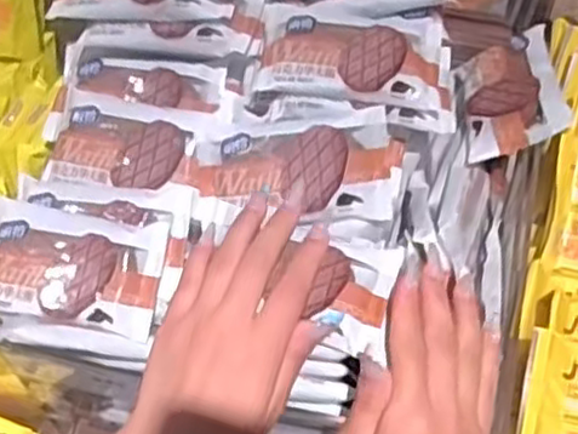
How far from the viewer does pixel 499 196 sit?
55.0 cm

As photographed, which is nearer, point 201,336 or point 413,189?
point 201,336

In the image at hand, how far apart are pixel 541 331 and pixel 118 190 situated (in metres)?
0.26

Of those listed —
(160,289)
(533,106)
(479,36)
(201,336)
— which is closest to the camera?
(201,336)

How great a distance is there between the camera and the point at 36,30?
0.61 m

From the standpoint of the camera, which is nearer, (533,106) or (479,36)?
(533,106)

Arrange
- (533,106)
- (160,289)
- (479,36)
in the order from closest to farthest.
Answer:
1. (160,289)
2. (533,106)
3. (479,36)

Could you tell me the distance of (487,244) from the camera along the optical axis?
0.53 meters

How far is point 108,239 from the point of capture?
45.0 centimetres

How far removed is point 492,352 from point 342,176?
0.13 metres

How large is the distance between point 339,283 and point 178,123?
0.452ft

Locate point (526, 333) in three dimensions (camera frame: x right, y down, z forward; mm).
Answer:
(141, 69, 487)

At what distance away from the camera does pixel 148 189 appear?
474 mm

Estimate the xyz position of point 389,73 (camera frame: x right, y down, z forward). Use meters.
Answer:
(0.058, -0.083, 0.473)

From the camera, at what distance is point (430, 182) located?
54.3 cm

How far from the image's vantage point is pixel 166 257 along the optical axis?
1.521 ft

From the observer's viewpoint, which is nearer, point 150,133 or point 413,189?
point 150,133

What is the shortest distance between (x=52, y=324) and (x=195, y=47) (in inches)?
7.22

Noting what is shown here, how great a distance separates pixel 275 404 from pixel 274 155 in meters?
0.14

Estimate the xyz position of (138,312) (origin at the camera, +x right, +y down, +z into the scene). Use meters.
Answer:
(-0.083, 0.053, 0.446)

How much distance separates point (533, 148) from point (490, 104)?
0.133 ft

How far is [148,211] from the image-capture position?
0.47 metres

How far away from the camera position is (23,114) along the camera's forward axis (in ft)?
1.94
